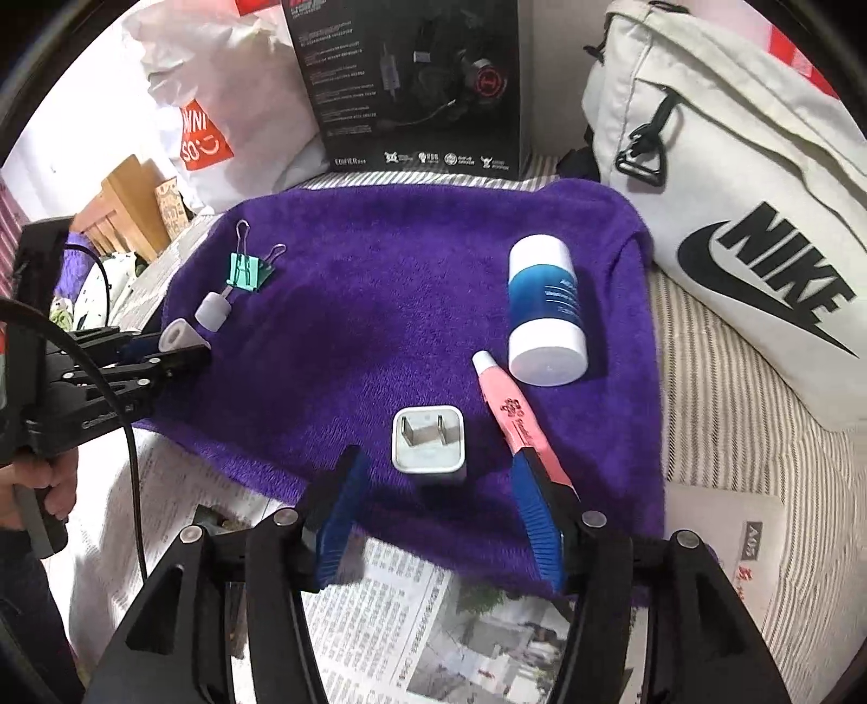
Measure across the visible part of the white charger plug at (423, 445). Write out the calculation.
Actual size ≈ 2.7 cm
Endpoints: (392, 447), (464, 444)
Size in pixels = √((464 - 392)² + (447 - 444)²) = 72 px
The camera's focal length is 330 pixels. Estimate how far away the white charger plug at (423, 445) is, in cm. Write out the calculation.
Distance = focal length × actual size / size in pixels = 330 × 2.7 / 72 = 12.4 cm
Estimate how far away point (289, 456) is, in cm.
15.4
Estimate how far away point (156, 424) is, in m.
0.138
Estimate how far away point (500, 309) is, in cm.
18.4
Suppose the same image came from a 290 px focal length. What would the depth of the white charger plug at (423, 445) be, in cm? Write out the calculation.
Distance = focal length × actual size / size in pixels = 290 × 2.7 / 72 = 10.9 cm
